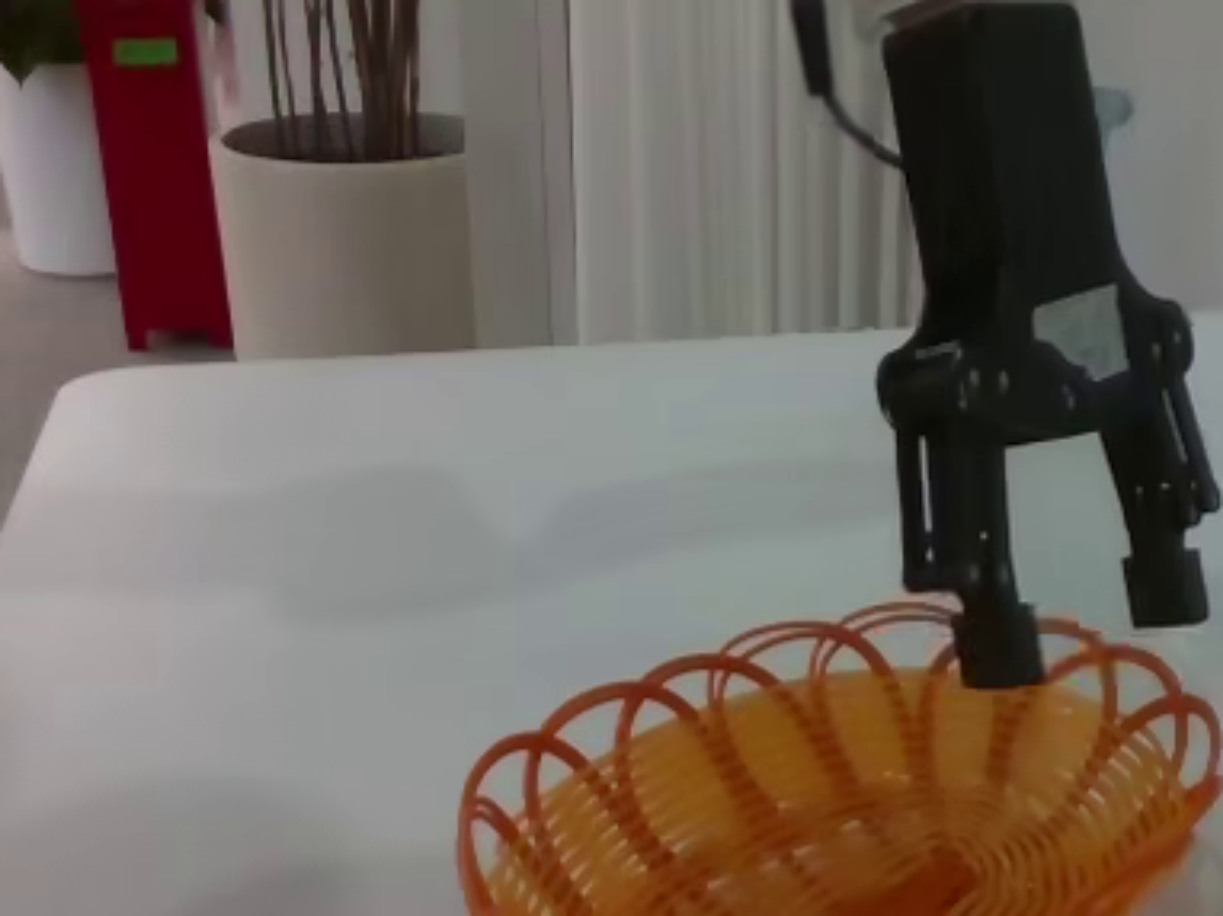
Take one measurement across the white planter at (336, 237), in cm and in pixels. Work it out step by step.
Physical size ~ 30.3 cm
Edges: (226, 243), (469, 231)
Size in the image = sqrt((469 - 226)**2 + (243 - 231)**2) = 243 px
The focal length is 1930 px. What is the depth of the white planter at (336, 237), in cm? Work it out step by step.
Depth = focal length * physical size / size in the image = 1930 * 30.3 / 243 = 240.7 cm
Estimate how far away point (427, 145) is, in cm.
253.0
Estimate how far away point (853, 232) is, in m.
1.481
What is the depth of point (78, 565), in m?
0.632
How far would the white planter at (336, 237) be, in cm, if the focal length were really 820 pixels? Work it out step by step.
Depth = focal length * physical size / size in the image = 820 * 30.3 / 243 = 102.2 cm
